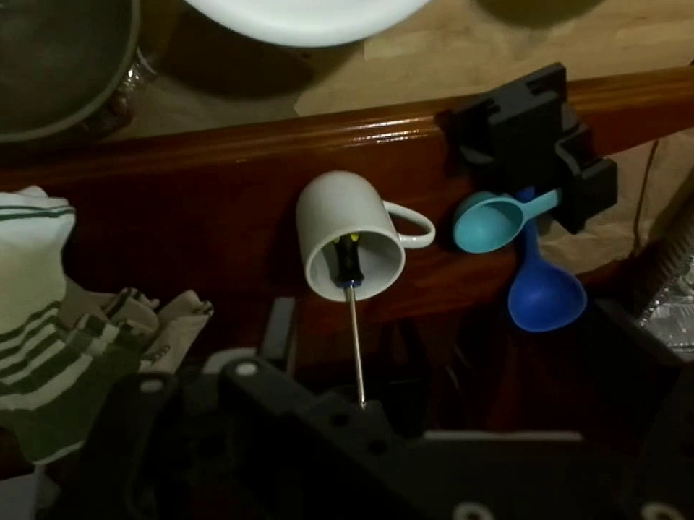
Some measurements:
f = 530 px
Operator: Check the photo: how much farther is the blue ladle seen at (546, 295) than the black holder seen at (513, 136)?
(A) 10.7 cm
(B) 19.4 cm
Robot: (B) 19.4 cm
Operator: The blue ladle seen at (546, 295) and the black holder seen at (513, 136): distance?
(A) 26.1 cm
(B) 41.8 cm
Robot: (A) 26.1 cm
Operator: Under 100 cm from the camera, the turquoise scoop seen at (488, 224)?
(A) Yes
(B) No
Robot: (A) Yes
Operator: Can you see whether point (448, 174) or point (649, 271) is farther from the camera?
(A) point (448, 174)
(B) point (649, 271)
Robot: (B) point (649, 271)
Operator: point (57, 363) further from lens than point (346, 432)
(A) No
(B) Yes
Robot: (B) Yes
